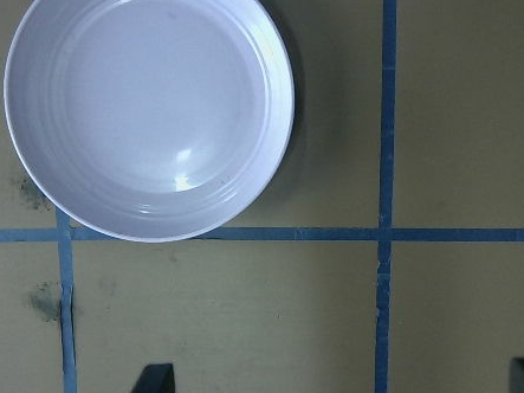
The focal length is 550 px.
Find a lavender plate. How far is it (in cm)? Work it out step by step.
Location: (151, 92)
Endpoints: (4, 95), (293, 95)
Apparent span = 293 - 4 = 289 px
Physical span ≈ 20.0 cm
Distance from the camera = focal length × physical span / apparent span = 550 × 20.0 / 289 = 38.1 cm
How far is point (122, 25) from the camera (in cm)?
39.2
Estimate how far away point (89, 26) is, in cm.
38.9
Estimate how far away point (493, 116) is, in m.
0.40
